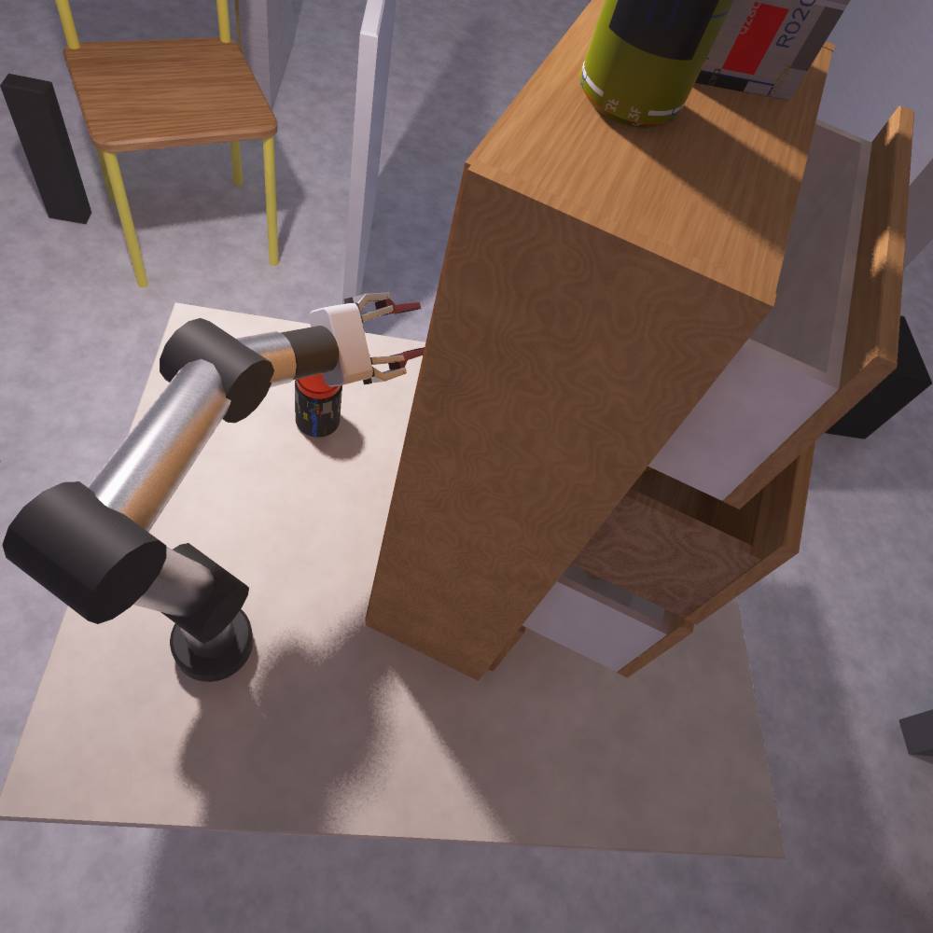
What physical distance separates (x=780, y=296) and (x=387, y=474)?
2.046 ft

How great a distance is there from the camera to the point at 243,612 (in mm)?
852

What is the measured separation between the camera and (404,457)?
56.5 cm

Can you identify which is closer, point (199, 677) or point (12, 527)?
point (12, 527)

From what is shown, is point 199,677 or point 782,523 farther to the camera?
point 199,677

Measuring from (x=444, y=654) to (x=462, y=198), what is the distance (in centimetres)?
63.7

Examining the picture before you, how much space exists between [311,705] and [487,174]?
689mm

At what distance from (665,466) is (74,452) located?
163.0cm

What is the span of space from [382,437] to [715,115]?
72.3 centimetres

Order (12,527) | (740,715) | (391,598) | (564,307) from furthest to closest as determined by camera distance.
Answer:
(740,715) > (391,598) > (12,527) > (564,307)

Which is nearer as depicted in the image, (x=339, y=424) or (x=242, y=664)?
(x=242, y=664)

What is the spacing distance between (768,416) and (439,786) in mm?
618

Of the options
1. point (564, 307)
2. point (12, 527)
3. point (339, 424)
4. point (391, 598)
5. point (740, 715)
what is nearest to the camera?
point (564, 307)

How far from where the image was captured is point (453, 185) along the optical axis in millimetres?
2518

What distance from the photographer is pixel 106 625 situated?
0.845 meters

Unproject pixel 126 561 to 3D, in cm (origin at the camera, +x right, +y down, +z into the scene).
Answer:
(-23.0, 6.4, 47.2)

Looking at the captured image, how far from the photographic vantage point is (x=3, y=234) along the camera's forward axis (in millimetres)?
1997

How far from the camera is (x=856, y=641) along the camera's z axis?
1845 mm

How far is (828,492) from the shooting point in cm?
210.0

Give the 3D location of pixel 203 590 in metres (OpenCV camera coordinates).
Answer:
(-0.249, 0.117, 0.660)

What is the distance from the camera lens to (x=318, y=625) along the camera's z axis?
0.895 metres

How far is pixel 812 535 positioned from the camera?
200.2 centimetres

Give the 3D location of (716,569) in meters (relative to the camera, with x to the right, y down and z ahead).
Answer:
(0.194, 0.080, 0.542)
